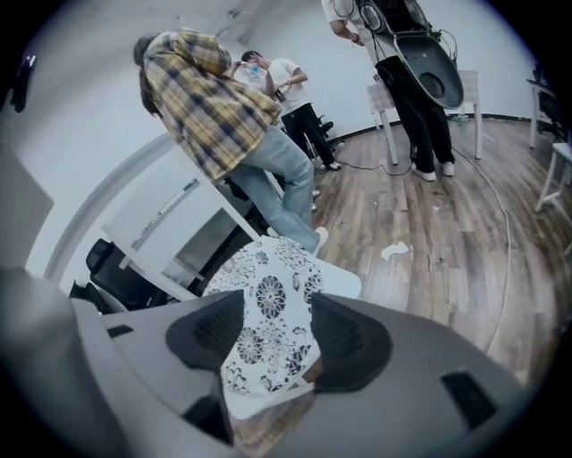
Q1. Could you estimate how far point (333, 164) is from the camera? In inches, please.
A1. 56.8 in

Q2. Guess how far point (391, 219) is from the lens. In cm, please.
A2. 69.0 cm

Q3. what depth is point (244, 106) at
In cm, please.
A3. 33.6 cm

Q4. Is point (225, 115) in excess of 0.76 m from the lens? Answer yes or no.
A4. no

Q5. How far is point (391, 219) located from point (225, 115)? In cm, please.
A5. 95.2 cm

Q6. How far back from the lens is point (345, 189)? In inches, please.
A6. 43.6 in

